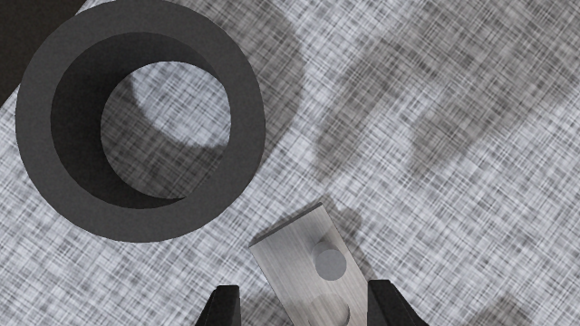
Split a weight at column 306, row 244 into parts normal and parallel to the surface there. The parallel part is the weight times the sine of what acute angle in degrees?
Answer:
approximately 0°
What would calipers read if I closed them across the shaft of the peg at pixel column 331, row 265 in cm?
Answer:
approximately 1.5 cm
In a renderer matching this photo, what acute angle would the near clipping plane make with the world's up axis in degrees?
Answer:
approximately 87°
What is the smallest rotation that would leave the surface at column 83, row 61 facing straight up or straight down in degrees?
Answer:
approximately 90°
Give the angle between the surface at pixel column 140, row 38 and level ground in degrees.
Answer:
approximately 90°
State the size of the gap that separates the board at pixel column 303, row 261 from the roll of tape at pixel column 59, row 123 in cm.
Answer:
approximately 2.4 cm
